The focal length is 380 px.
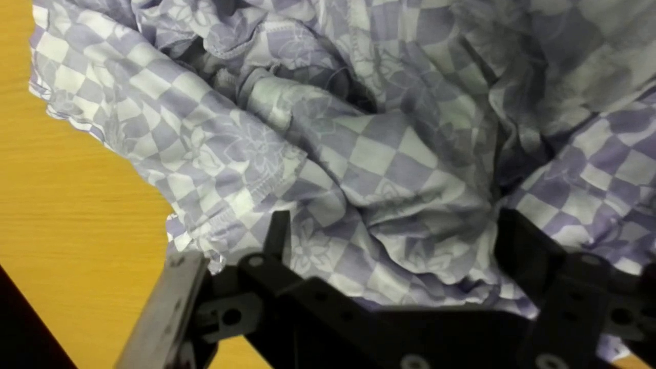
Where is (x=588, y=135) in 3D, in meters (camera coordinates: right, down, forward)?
(0.094, -0.018, 0.136)

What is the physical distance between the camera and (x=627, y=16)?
0.345 feet

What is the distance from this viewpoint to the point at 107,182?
28.0 centimetres

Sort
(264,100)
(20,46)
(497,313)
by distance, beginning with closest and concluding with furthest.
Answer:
(497,313) → (264,100) → (20,46)

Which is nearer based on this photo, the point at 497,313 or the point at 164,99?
the point at 497,313

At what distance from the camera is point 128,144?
19.5 cm

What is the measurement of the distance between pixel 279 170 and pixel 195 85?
0.06m

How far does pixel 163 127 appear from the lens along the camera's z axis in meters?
0.19

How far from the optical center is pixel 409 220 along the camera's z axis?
14.9cm

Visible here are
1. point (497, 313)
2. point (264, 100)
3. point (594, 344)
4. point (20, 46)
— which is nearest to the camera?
point (594, 344)

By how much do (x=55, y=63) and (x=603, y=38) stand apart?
0.27 metres

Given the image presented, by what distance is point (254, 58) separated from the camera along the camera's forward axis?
186 mm

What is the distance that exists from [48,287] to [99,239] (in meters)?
0.12

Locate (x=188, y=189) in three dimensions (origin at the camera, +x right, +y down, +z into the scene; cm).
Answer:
(-6.8, 0.2, 18.1)

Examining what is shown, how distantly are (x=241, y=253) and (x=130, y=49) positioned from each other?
0.359 ft

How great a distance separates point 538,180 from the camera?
0.15m

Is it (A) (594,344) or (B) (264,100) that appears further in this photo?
(B) (264,100)

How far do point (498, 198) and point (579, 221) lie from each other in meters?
0.03

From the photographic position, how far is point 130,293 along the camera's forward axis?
13.59 inches

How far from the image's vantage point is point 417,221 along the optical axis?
148 millimetres

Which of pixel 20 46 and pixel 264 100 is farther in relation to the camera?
pixel 20 46

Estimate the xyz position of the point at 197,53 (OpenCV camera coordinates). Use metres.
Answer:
(-0.068, -0.068, 0.194)

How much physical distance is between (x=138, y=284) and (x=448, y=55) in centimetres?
31.6
